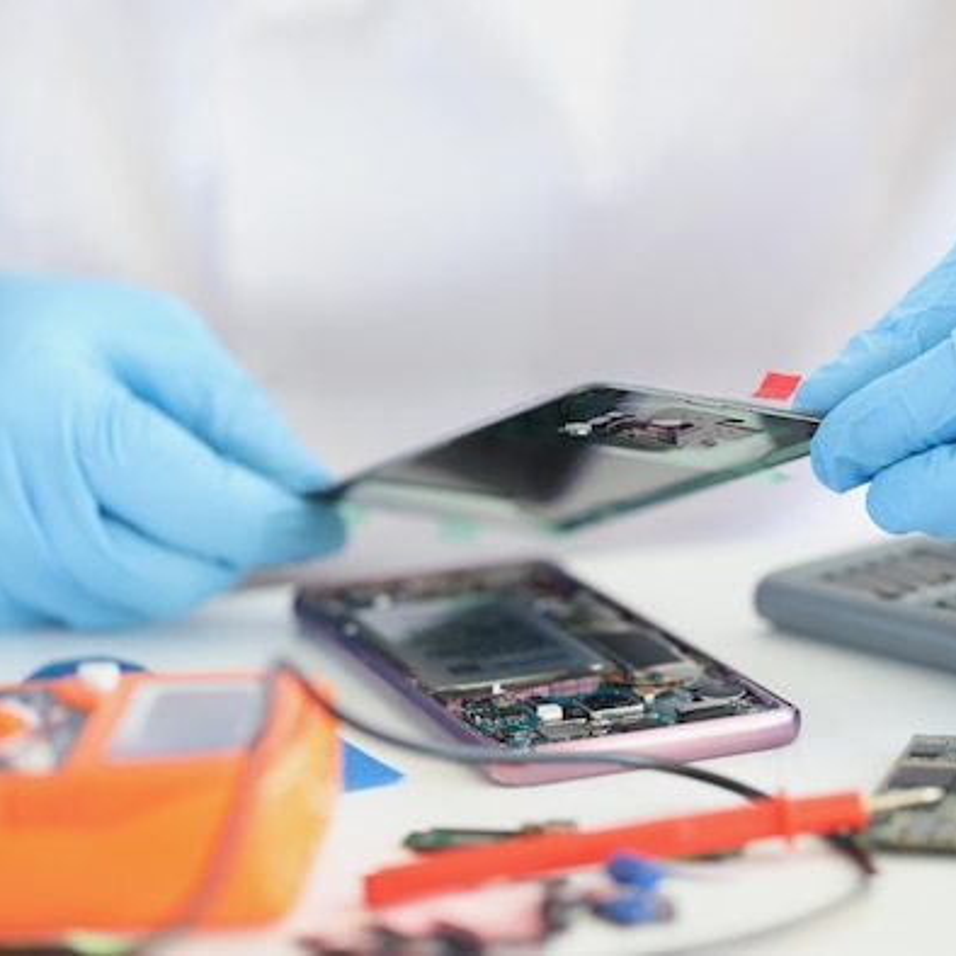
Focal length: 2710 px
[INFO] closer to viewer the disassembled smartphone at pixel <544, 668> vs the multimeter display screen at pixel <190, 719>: multimeter display screen
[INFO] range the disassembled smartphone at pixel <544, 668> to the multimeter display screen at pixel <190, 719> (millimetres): 147
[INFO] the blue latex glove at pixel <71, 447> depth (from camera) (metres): 0.795
